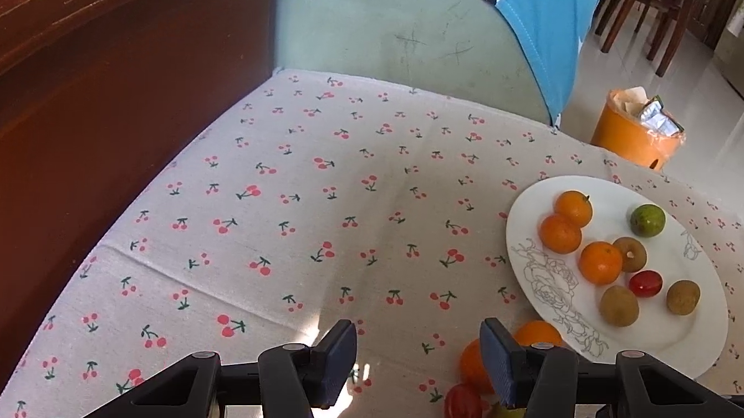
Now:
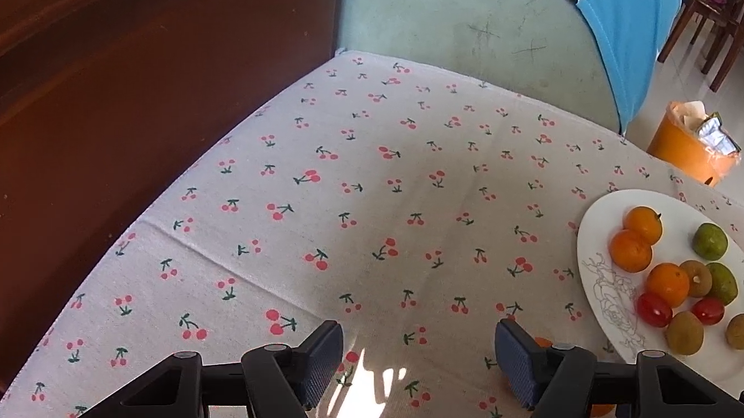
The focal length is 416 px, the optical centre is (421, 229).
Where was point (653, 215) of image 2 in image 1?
[582, 198]
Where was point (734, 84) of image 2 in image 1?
[682, 67]
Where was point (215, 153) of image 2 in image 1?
[164, 177]
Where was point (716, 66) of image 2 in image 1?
[660, 52]
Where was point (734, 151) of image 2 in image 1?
[678, 132]
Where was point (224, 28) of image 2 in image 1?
[164, 59]
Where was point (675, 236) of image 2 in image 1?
[608, 216]
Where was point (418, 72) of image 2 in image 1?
[350, 85]
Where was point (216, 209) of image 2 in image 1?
[167, 228]
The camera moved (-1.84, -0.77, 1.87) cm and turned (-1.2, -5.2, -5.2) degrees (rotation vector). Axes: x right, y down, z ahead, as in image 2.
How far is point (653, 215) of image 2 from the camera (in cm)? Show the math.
Match in image 1: (582, 198)
Lens distortion: too large to triangulate
Depth by eye ≈ 27.7 cm
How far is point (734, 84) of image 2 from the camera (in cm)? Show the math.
Match in image 1: (682, 67)
Lens distortion: too large to triangulate
Depth by eye ≈ 204.2 cm
